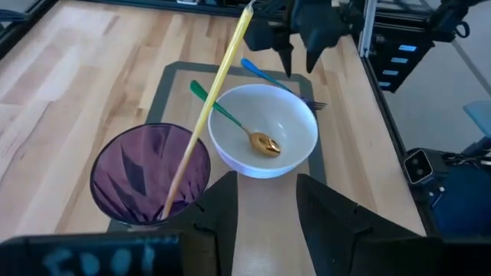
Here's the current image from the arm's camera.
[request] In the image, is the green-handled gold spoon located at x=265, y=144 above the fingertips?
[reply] yes
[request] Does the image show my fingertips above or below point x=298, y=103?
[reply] below
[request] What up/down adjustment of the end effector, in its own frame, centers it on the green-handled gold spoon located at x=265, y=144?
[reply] 90 millimeters down
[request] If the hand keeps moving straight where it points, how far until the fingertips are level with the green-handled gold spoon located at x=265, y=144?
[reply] 284 millimeters
